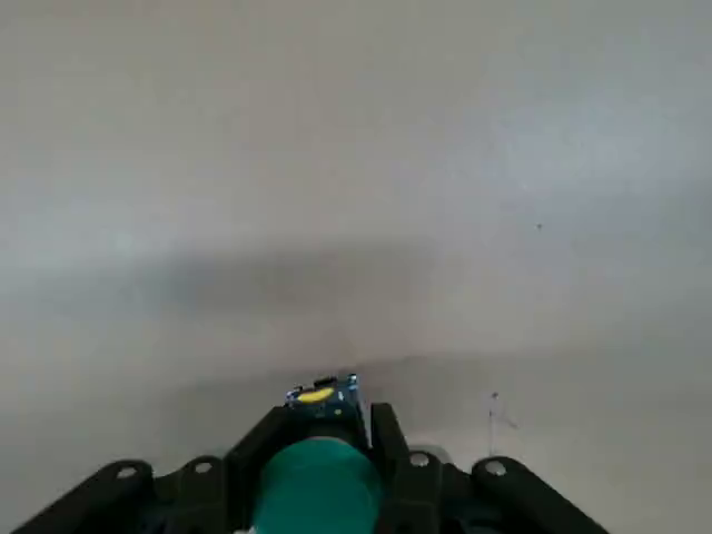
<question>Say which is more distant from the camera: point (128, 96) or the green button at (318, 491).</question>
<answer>point (128, 96)</answer>
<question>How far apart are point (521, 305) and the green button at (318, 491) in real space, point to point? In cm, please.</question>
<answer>13.4 centimetres</answer>
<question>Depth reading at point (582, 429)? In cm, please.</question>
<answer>20.9 centimetres</answer>
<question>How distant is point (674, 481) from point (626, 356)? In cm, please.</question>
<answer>6.7 centimetres</answer>
